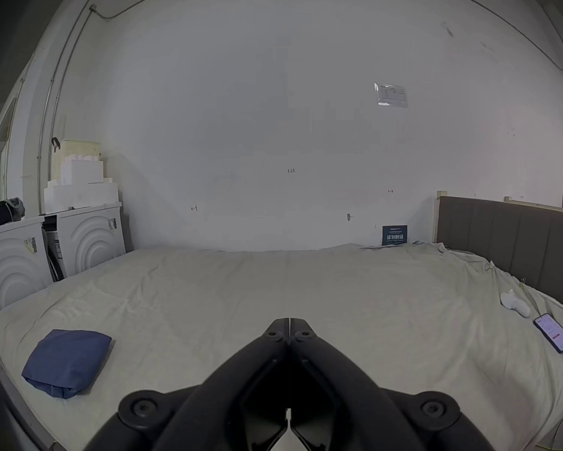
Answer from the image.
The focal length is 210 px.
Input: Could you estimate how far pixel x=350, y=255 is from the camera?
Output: 1019 mm
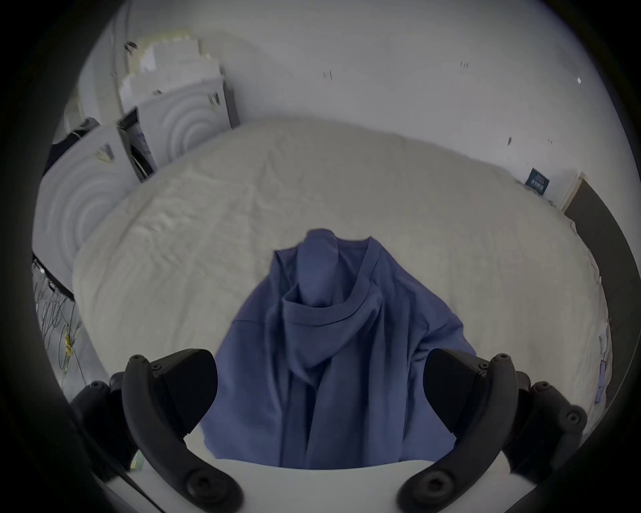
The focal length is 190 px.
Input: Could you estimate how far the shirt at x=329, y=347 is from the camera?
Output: 153 mm
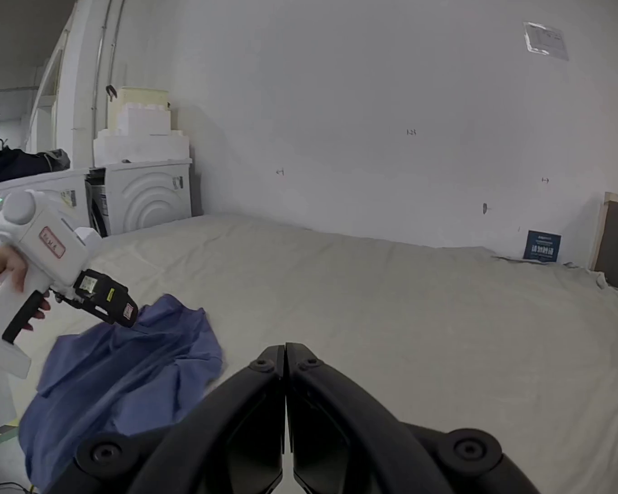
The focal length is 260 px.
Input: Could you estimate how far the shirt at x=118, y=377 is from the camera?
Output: 267 mm
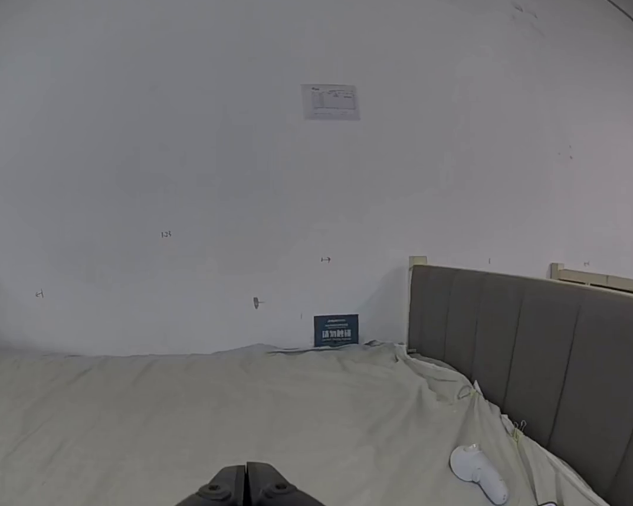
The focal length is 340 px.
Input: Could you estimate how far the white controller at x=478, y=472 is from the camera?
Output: 414 mm
